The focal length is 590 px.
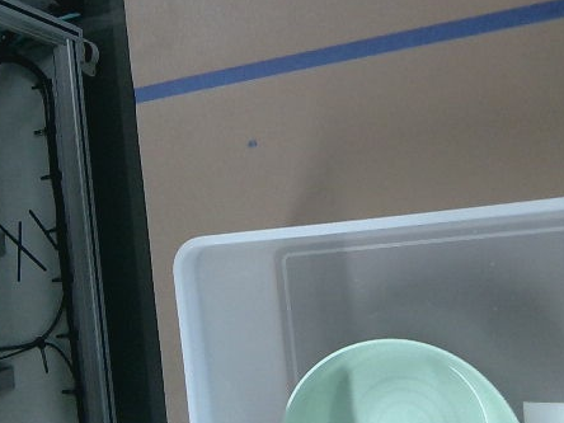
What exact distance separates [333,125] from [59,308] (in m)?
1.104

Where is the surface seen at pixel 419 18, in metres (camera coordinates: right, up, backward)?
(0.076, 0.107, -0.324)

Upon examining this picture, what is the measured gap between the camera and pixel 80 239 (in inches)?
49.40

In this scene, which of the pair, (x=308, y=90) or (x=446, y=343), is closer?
(x=446, y=343)

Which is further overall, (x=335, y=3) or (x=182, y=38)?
(x=182, y=38)

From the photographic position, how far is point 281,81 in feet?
1.152

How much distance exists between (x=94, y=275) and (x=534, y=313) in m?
1.092

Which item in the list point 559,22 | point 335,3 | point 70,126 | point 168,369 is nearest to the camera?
point 559,22

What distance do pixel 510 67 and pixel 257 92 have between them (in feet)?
0.471

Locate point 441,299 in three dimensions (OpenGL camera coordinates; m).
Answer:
(0.087, -0.048, -0.323)

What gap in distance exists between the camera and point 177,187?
1.232 ft

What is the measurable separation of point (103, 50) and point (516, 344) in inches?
49.46

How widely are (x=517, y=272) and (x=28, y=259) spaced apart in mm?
1215

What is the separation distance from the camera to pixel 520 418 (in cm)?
31.1

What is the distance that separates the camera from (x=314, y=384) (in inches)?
13.16

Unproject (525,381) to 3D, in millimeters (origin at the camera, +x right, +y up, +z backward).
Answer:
(127, -89, -310)

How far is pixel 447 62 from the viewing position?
0.320 meters

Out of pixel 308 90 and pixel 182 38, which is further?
pixel 182 38

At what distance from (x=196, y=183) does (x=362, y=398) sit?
162 mm

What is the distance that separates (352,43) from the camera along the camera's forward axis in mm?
337

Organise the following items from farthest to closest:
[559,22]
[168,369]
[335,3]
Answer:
[168,369], [335,3], [559,22]

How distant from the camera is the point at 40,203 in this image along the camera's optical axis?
1.298 metres

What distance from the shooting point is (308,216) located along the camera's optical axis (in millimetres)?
348
